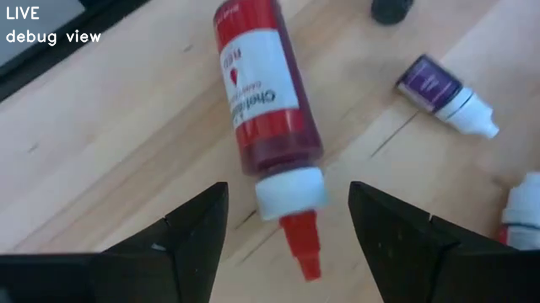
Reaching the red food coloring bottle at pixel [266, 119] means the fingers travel 1 cm left, 3 cm up and 1 cm forward.
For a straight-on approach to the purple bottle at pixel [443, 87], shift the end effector 7 cm right and 4 cm up.
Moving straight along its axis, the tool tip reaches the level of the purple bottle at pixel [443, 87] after 3 cm.
